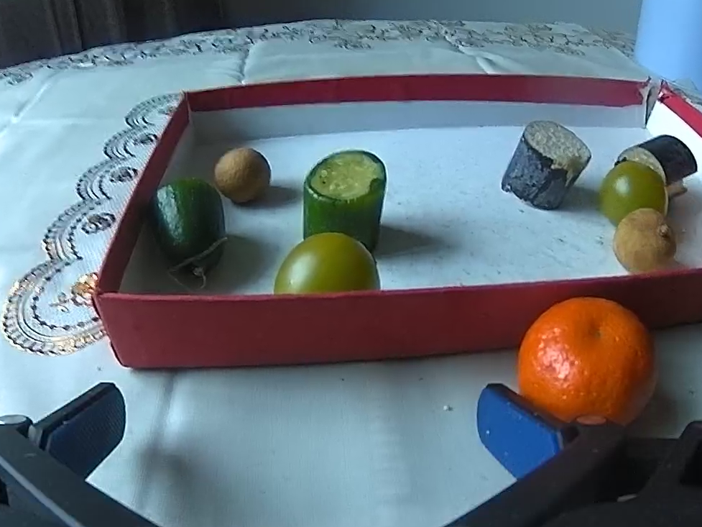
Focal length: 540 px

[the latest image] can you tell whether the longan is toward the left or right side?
left
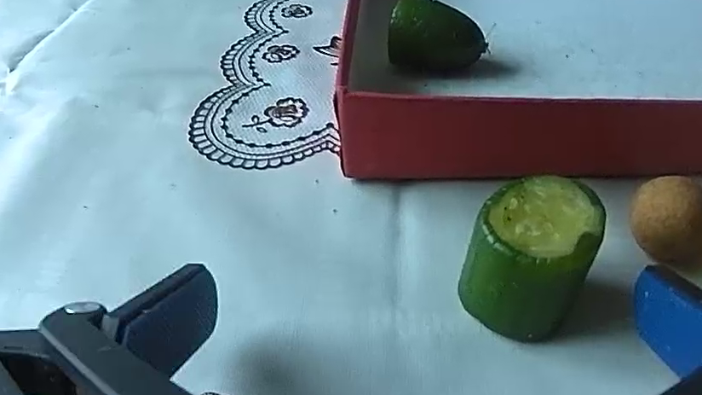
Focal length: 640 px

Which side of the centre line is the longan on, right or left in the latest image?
right
